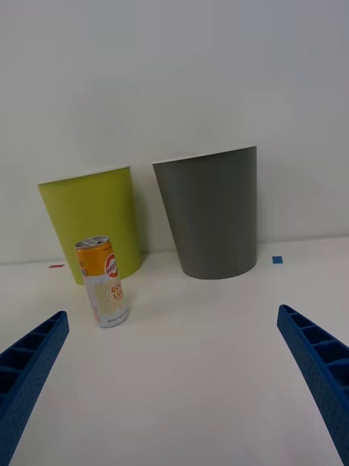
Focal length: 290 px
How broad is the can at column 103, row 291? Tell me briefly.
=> Something like 5.1cm.
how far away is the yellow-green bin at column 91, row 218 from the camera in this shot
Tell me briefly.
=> Maybe 55.2cm.
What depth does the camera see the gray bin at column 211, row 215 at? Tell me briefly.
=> Somewhere near 49.1cm.
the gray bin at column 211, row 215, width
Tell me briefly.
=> 16.7cm, roughly.
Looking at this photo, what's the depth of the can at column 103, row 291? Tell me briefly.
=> Roughly 41.7cm.
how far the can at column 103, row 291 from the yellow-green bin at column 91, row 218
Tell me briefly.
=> Around 18.5cm.
